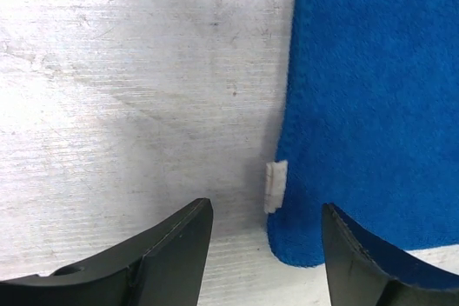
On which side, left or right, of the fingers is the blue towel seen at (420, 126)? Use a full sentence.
To grasp the blue towel seen at (420, 126), the jaws have to slide right.
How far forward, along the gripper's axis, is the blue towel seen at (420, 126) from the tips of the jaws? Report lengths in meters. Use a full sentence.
To be level with the blue towel seen at (420, 126), the gripper must still advance 0.041m.
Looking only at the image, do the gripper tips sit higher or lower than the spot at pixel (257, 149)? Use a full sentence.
The gripper tips are lower in the image.
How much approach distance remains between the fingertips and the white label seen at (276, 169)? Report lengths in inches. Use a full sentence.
Along the gripper's pointing direction, the white label seen at (276, 169) lies ahead of the fingertips by 0.7in.
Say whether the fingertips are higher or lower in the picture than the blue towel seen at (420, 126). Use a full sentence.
In the picture, the fingertips appear lower than the blue towel seen at (420, 126).
